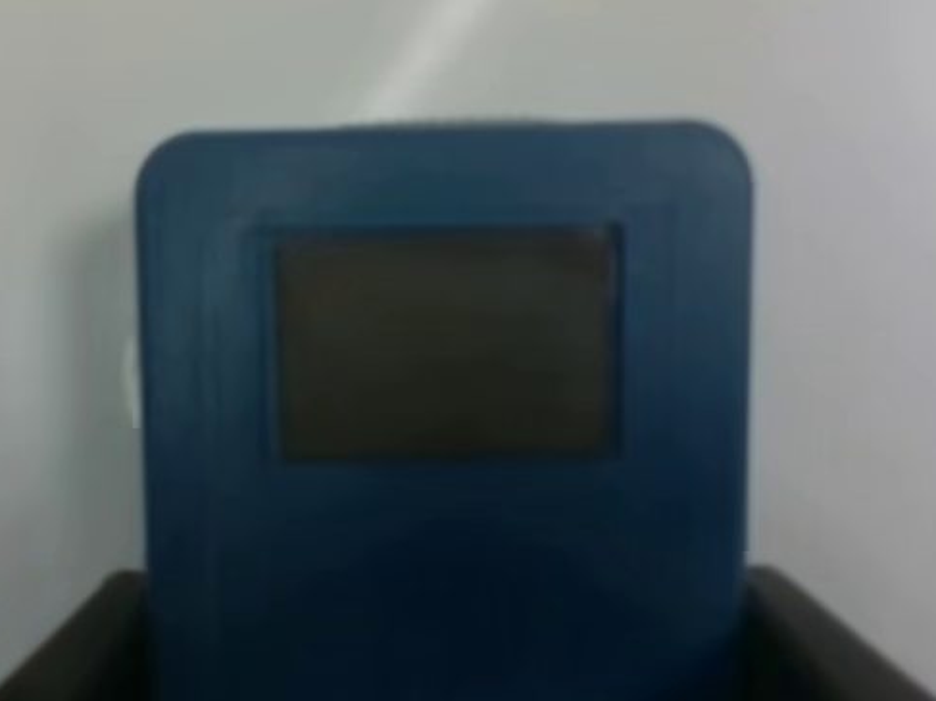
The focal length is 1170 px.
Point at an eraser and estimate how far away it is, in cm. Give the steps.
Location: (446, 340)
Opposite edges: (147, 490), (744, 490)
Size in pixels = 744 − 147 = 597 px
Real size ≈ 4.9 cm
Depth = focal length × real size / size in pixels = 1170 × 4.9 / 597 = 9.6 cm
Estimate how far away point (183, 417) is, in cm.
9.5
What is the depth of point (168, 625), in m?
0.098
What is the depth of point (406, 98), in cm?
12.3
